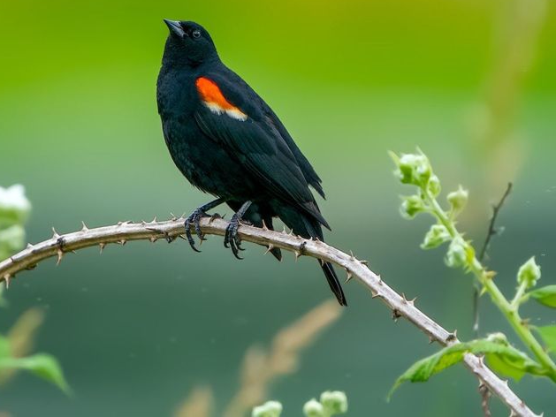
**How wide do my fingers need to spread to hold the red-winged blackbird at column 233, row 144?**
8 centimetres

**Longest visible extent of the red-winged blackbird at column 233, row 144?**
24 centimetres

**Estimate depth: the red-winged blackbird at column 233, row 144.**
104 centimetres

